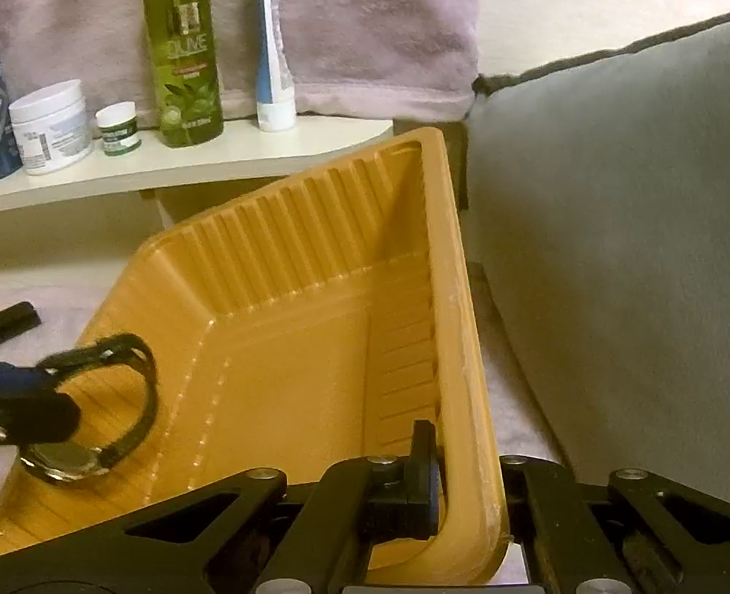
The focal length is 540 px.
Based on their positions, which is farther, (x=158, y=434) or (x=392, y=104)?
(x=392, y=104)

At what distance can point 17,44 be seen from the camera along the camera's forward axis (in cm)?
33.6

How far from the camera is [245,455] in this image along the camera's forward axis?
226mm

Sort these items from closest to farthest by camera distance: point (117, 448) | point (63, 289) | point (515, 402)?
point (117, 448) → point (515, 402) → point (63, 289)

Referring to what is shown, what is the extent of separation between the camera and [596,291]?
0.709 ft

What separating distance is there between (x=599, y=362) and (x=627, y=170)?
82mm

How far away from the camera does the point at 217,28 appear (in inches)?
13.59

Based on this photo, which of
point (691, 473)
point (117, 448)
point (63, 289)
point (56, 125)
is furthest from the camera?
point (63, 289)

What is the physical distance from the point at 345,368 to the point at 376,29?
241mm

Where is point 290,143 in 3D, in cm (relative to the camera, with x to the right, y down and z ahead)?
(-5.0, -9.9, 34.7)

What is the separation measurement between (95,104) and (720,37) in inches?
16.38

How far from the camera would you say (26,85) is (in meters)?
0.35

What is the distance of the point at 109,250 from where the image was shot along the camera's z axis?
1.471 feet

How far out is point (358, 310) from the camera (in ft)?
0.91

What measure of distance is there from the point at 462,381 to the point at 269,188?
20.7 centimetres

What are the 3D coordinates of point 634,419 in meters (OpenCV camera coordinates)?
(0.107, 0.050, 0.198)

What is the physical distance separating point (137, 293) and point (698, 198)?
0.27 metres

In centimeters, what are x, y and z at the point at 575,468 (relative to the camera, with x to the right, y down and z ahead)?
(9.6, 8.1, 23.3)

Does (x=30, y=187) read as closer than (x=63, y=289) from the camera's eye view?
Yes

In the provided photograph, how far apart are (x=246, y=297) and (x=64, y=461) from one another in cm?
14.9

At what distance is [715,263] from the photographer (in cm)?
16.6

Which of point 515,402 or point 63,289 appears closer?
point 515,402

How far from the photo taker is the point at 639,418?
7.71 inches
